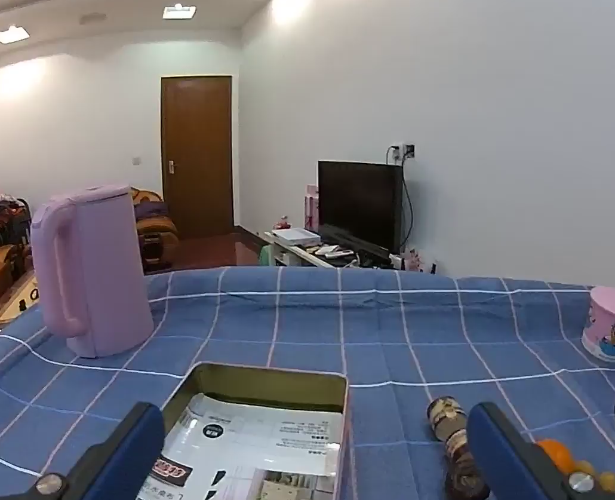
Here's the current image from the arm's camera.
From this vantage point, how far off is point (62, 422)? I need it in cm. It's 27.7cm away.
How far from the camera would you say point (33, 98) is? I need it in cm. 307.6cm.
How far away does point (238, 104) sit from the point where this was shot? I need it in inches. Somewhere near 169.4in.
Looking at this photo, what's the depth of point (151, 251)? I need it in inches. Approximately 123.9in.
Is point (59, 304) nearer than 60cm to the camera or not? yes
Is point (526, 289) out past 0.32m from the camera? yes
